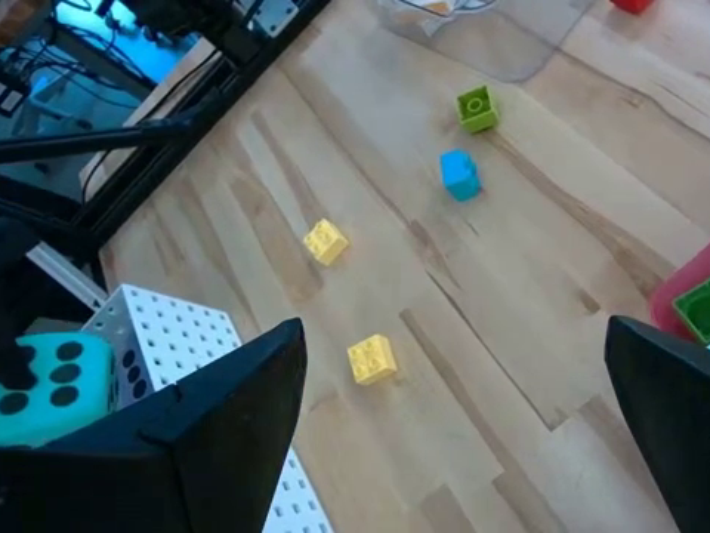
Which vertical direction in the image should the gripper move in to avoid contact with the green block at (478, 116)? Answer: down
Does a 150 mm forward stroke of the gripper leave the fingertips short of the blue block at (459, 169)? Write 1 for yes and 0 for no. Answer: 1
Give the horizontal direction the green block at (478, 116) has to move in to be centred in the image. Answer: left
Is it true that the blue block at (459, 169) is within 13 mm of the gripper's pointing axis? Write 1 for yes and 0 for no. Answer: 0
